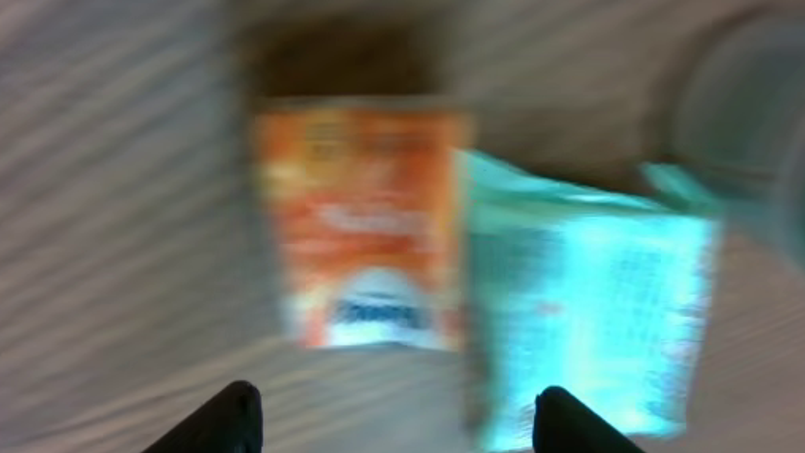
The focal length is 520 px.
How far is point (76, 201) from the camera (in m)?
0.154
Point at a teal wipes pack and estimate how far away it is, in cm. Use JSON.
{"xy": [588, 257], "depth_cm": 15.2}
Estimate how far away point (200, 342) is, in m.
0.180
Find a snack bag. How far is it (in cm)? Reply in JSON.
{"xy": [360, 154], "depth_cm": 12.8}
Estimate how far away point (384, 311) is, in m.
0.149
